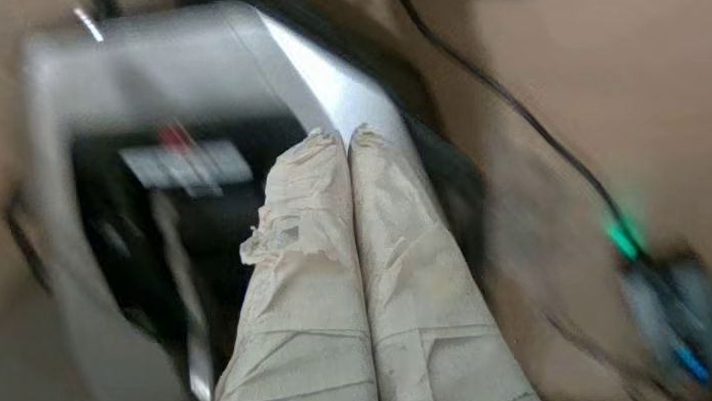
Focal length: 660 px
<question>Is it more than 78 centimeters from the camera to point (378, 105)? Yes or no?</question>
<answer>no</answer>
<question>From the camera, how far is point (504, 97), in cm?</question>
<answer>83.6 centimeters</answer>
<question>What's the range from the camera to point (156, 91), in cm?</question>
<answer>61.8 centimeters</answer>
